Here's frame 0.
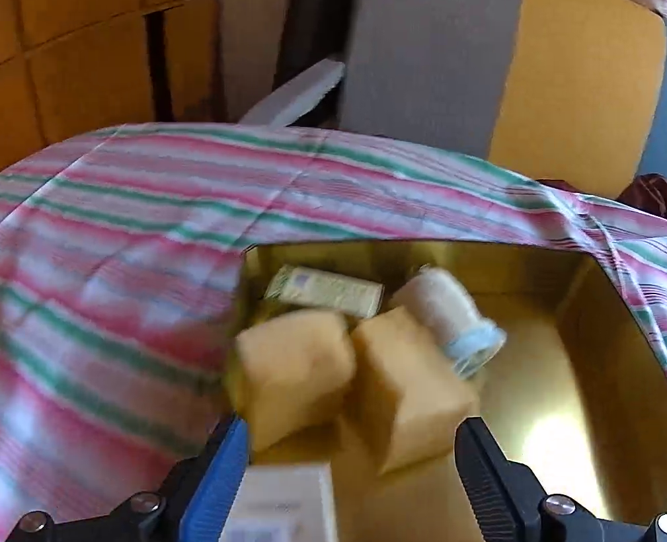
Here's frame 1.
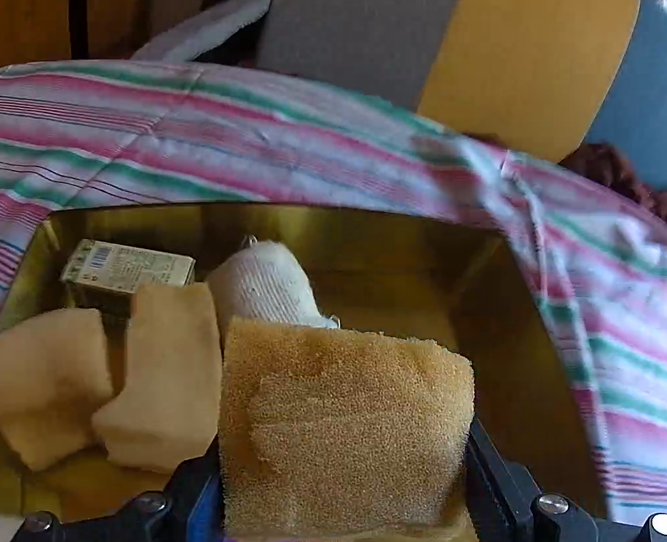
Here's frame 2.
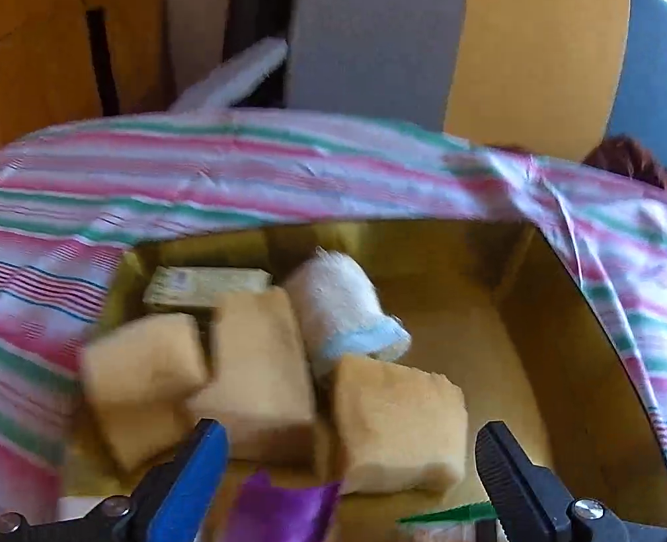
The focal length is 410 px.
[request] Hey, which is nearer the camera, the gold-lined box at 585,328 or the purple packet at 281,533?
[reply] the purple packet
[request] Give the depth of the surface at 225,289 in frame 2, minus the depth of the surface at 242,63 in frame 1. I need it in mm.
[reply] -602 mm
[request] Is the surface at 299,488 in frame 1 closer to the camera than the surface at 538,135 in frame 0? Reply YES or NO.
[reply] YES
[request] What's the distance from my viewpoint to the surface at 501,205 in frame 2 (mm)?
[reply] ~344 mm
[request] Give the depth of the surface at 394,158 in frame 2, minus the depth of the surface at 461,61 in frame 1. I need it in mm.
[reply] -342 mm
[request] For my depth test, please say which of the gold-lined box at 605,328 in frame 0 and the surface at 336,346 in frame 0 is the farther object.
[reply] the gold-lined box at 605,328 in frame 0
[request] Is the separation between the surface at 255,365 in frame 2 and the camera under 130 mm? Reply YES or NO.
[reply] NO
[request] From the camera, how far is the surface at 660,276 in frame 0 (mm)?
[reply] ~354 mm
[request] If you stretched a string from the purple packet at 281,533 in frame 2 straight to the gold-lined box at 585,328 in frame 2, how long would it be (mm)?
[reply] ~196 mm
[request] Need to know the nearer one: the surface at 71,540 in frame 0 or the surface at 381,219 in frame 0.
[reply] the surface at 71,540 in frame 0
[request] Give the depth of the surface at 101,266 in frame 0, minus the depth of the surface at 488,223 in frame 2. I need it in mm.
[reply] 71 mm
